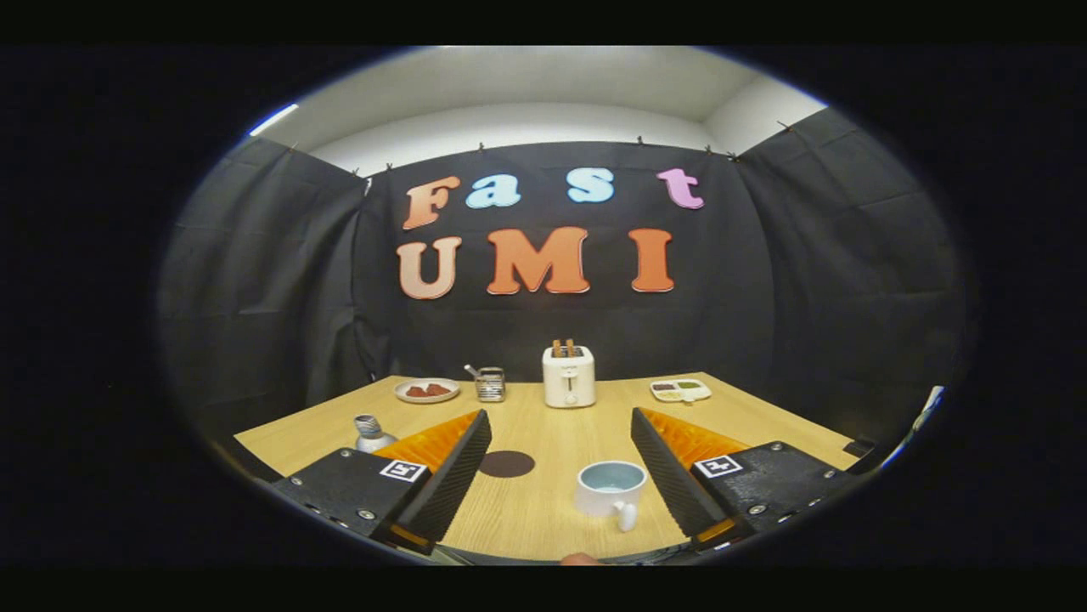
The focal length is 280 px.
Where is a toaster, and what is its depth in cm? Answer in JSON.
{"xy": [564, 362], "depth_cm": 63.1}
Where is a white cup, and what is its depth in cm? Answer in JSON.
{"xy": [609, 478], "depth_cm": 29.8}
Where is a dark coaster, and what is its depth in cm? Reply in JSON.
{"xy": [507, 464], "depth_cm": 38.9}
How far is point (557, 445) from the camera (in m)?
0.46
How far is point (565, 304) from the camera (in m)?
0.88
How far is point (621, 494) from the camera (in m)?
0.23
